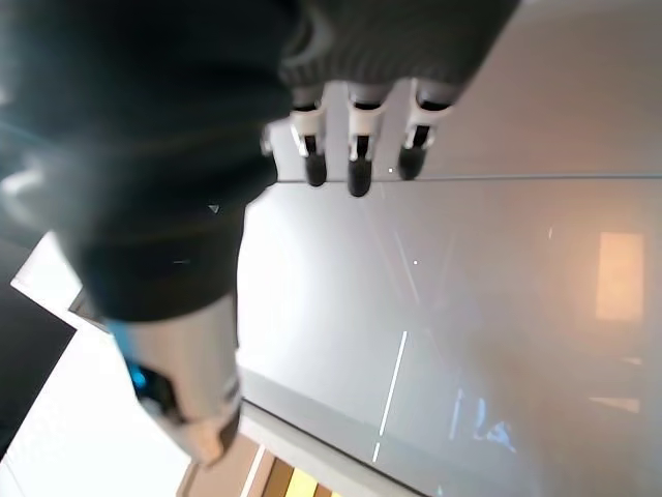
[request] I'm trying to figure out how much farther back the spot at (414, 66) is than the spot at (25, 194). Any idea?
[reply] approximately 2.5 centimeters
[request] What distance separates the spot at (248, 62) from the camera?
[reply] approximately 4.9 centimeters
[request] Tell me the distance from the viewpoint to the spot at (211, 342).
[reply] approximately 6.9 centimeters
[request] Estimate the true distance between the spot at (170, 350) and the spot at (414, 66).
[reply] approximately 8.1 centimeters
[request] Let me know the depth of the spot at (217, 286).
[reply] approximately 6.4 centimeters
